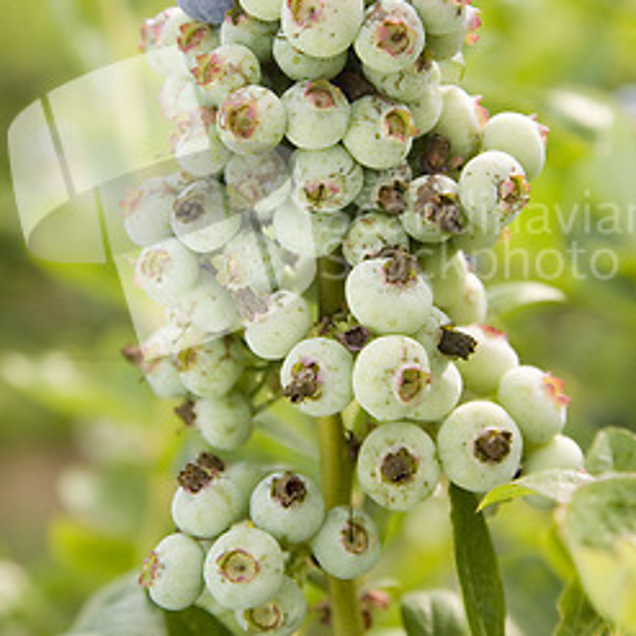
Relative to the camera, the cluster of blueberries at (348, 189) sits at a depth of 23.3 cm.
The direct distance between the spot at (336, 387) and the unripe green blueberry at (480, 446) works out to 2.1 cm.
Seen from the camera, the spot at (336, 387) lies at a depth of 23.1 cm.
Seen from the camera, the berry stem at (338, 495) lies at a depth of 24.9 cm.
